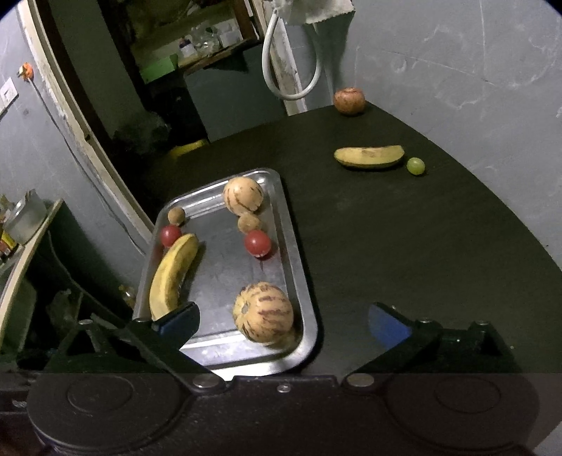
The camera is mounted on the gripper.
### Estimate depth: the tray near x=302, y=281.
The estimated depth of the tray near x=302, y=281 from the camera is 253 mm.

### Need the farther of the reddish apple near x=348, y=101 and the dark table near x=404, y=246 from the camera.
Of the reddish apple near x=348, y=101 and the dark table near x=404, y=246, the more remote from the camera is the reddish apple.

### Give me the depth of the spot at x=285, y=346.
The estimated depth of the spot at x=285, y=346 from the camera is 225 mm.

